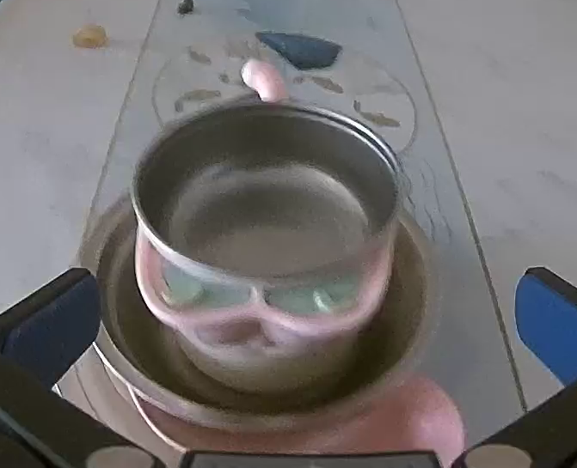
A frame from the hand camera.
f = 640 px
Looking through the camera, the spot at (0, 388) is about 7.6 centimetres away.
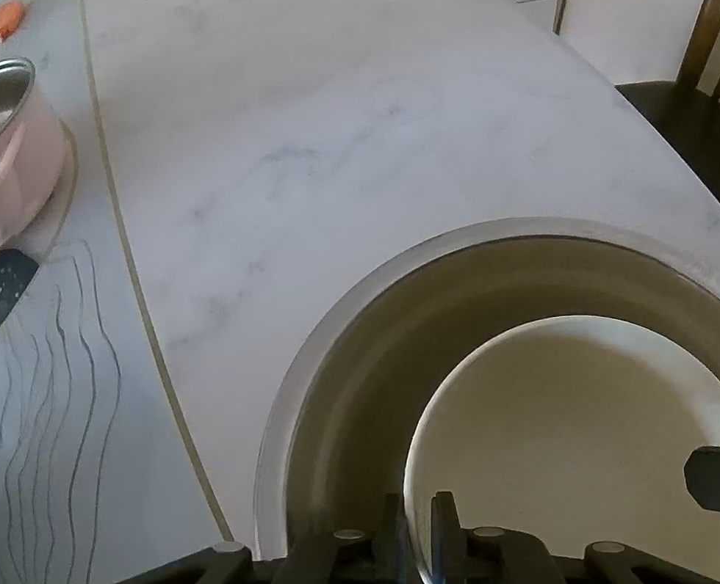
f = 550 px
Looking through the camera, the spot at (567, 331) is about 15.5 centimetres away.
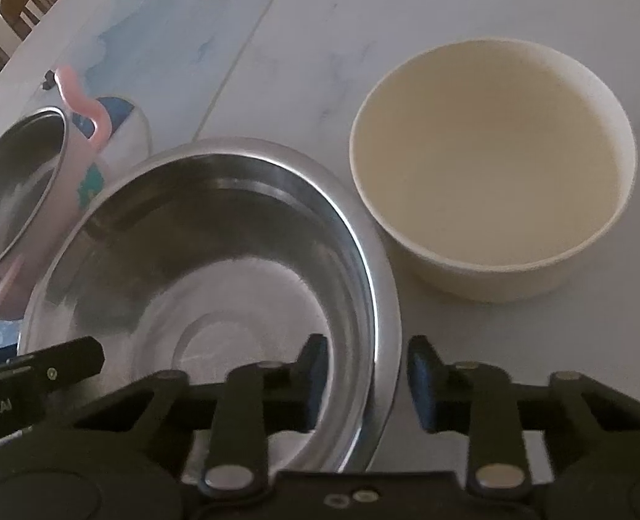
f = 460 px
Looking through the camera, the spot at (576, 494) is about 4.8 centimetres away.
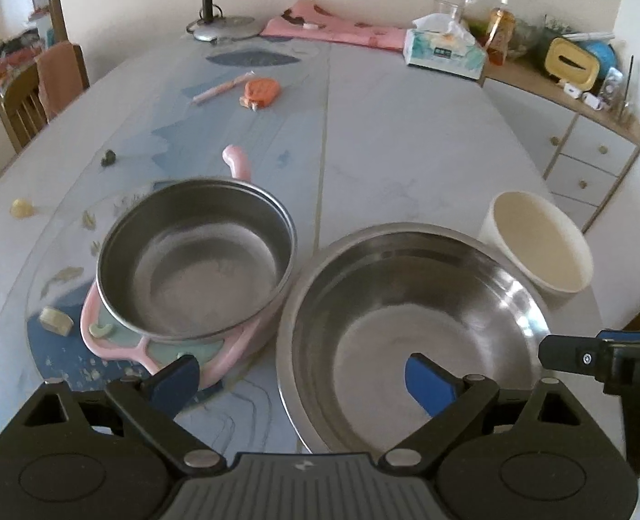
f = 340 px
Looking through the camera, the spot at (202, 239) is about 24.1 centimetres away.
